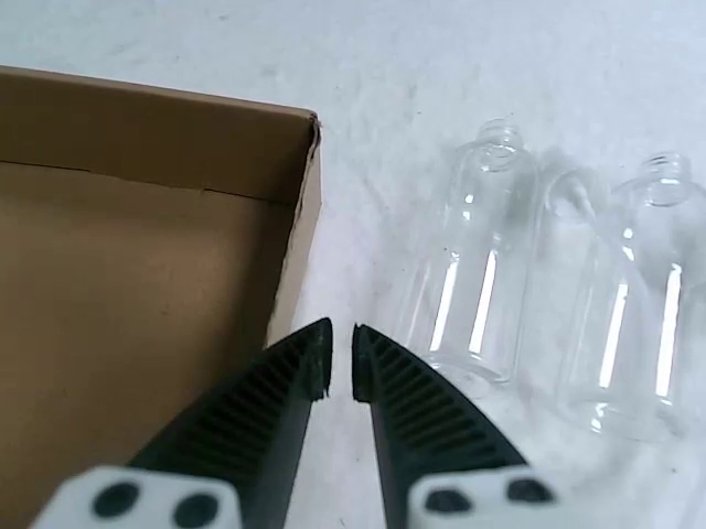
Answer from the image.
excess range of point (649, 47) relative to the box @ (167, 132) ... 3.6 in
depth at point (526, 298) ... 8.0 in
point (222, 485) distance from lens ... 2.9 in
depth of point (27, 126) ... 7.7 in
camera-to-point (602, 403) distance ... 7.3 in
point (462, 444) depth estimate ... 3.5 in
lens-to-point (381, 374) distance ... 4.4 in
true distance the box @ (167, 132) to point (222, 485) ... 5.9 in
